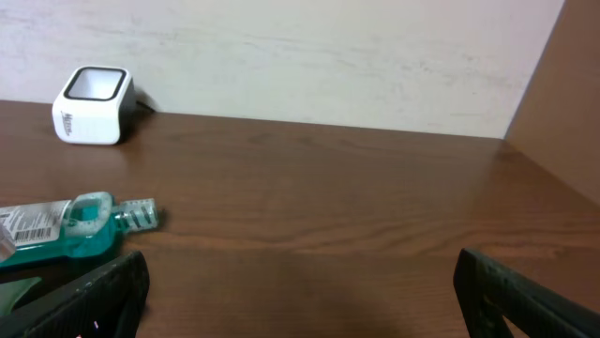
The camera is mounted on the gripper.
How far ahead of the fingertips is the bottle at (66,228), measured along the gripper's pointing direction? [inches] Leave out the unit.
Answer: 5.6
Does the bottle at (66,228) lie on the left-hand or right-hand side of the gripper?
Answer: left
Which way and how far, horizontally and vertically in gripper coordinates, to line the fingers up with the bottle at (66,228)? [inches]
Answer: 8.0 to the left, then 3.4 down
